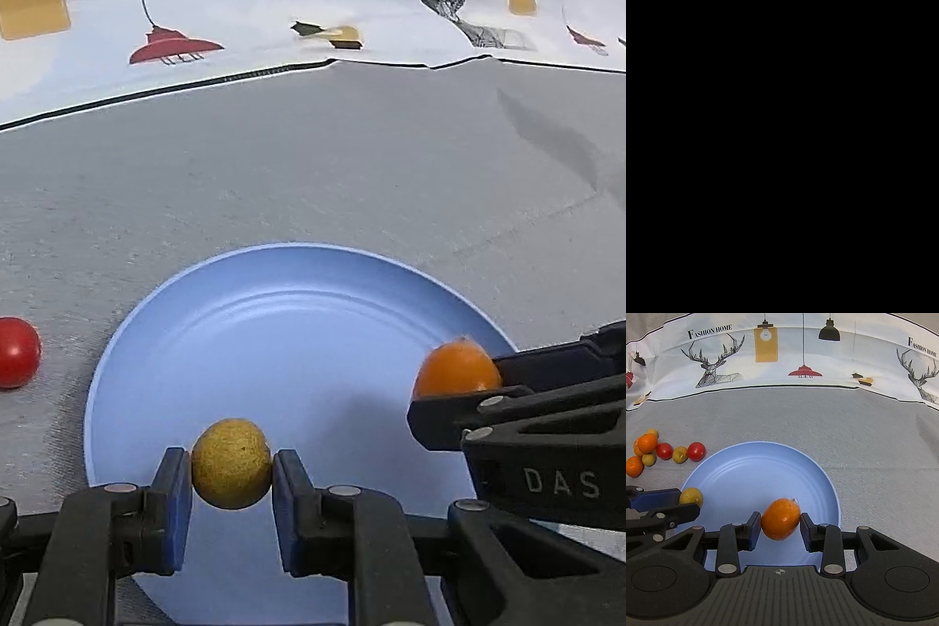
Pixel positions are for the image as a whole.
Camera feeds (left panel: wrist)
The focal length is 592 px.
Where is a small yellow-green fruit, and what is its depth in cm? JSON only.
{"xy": [231, 463], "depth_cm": 14.4}
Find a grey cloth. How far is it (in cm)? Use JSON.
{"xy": [330, 188], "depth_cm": 35.7}
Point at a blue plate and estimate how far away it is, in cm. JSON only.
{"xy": [291, 338], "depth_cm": 27.2}
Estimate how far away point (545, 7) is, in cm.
66.6
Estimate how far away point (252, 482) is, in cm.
14.3
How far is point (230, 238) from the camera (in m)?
0.319
